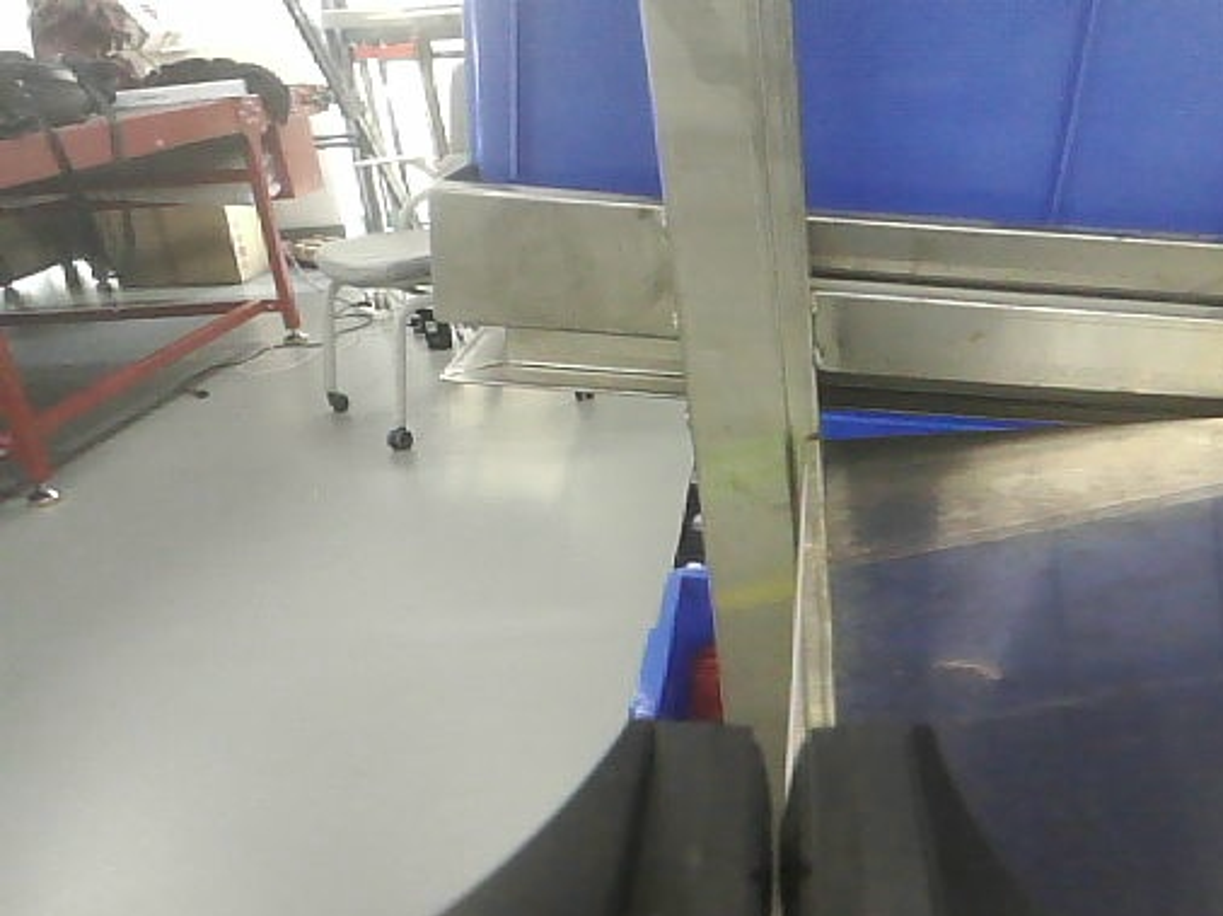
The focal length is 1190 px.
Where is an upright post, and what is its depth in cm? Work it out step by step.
Position in the image: (738, 366)
Opposite edges: (687, 387), (812, 377)
Size in pixels = √((812 − 687)² + (387 − 377)²) = 125 px
Actual size ≈ 6.1 cm
Distance from the camera = focal length × actual size ÷ size in pixels = 1190 × 6.1 ÷ 125 = 58.1 cm
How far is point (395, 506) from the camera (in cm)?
254.9
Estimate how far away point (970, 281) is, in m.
0.604
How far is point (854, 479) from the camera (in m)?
0.526
